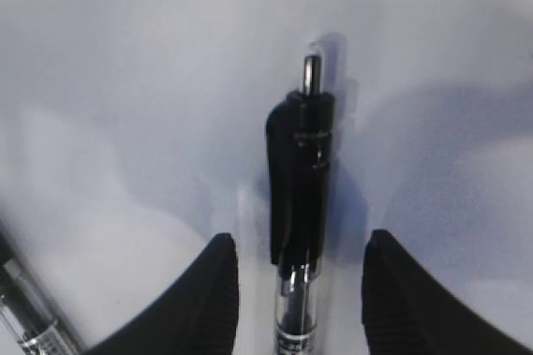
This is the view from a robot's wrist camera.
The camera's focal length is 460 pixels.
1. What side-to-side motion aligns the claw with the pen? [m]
0.001 to the right
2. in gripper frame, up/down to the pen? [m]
0.009 up
